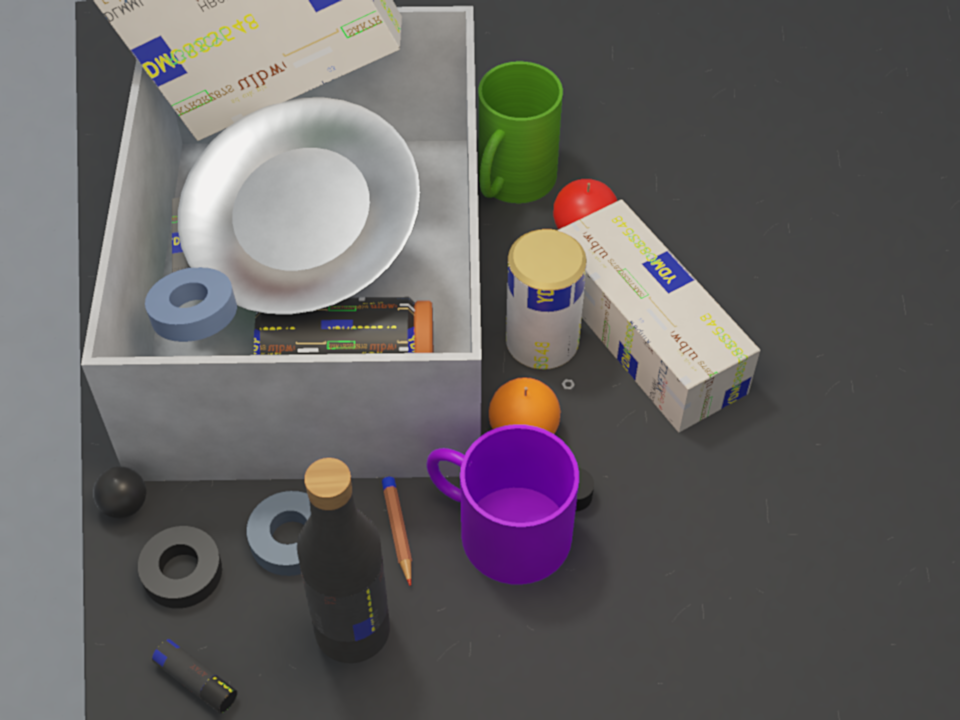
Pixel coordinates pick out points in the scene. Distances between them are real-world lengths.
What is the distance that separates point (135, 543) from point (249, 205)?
0.302 m

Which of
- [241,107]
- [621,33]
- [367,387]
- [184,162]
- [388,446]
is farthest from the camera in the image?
[621,33]

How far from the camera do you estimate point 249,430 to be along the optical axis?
1136 millimetres

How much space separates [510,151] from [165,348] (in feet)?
1.205

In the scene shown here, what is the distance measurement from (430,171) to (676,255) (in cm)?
25.9

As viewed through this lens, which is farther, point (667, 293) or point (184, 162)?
point (184, 162)

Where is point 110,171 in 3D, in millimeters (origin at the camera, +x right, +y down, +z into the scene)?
(-368, -188, 1406)

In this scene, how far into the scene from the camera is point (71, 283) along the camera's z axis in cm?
223.0

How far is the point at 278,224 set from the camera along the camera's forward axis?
1.204 m

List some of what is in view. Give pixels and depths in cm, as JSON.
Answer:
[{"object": "pencil", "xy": [397, 526], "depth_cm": 116.1}, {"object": "plate", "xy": [300, 204], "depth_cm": 120.9}]

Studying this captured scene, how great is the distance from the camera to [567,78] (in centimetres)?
148.6

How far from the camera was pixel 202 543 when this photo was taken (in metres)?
1.141

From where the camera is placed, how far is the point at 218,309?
1122 mm

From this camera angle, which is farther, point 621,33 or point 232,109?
point 621,33

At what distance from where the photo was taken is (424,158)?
4.638 ft

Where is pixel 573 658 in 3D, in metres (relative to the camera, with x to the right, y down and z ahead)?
(0.073, 0.234, 1.104)

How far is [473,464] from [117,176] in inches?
15.01

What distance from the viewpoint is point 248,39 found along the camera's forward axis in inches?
47.25
